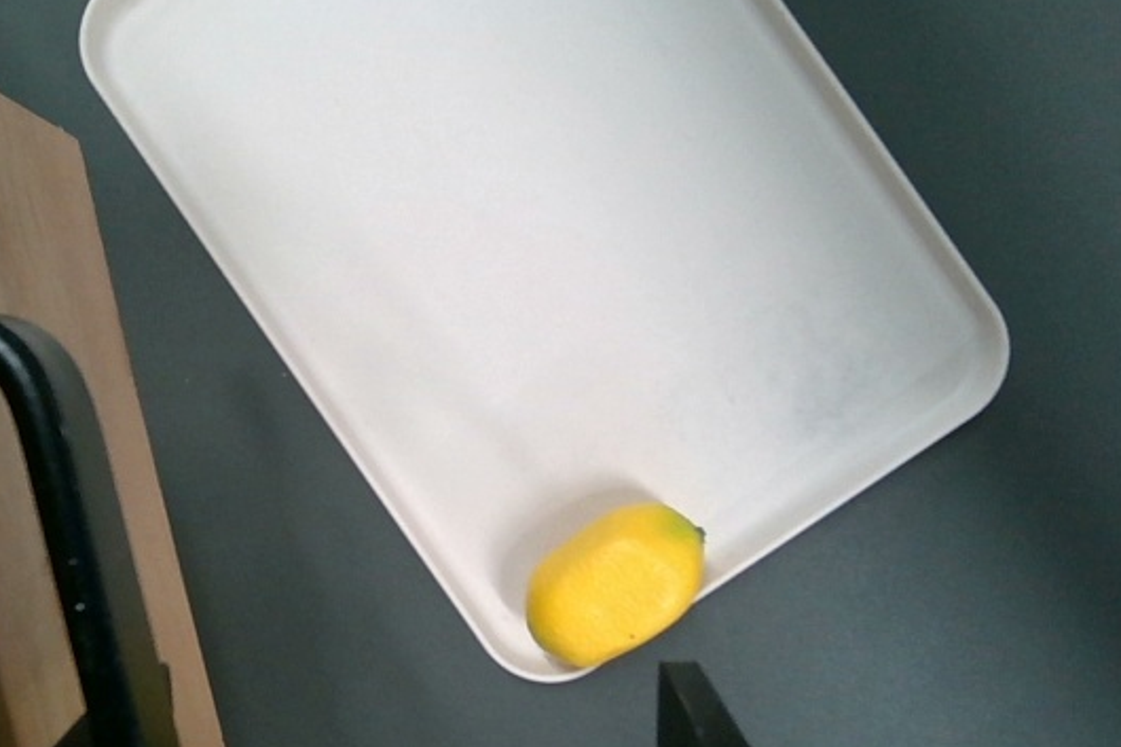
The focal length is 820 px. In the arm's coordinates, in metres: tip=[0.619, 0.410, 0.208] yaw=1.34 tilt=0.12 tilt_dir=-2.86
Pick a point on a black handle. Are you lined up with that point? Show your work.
Black handle: at (72, 547)
Where the gripper would land: (470, 498)
Gap right in the picture ≈ -0.039 m
Gap up in the picture ≈ 0.034 m (as if seen from straight overhead; perspective puts the point's pixel below the landing spot)
Picture right, in the arm's axes = (cos(yaw), sin(yaw)) = (cos(1.34), sin(1.34)) = (0.229, 0.973)
Picture up, in the arm's axes = (-sin(yaw), cos(yaw)) = (-0.973, 0.229)
Move = gap right * picture right + gap up * picture up = -0.039 * (0.229, 0.973) + 0.034 * (-0.973, 0.229) = (-0.042, -0.030) m
Target = tip + move = (0.619, 0.410) + (-0.042, -0.030) = (0.577, 0.380) m
Distance to move = sqrt((-0.042)^2 + (-0.030)^2) = 0.052 m
Lined up (within 0.02 m)? 0.052 >= 0.02, so no
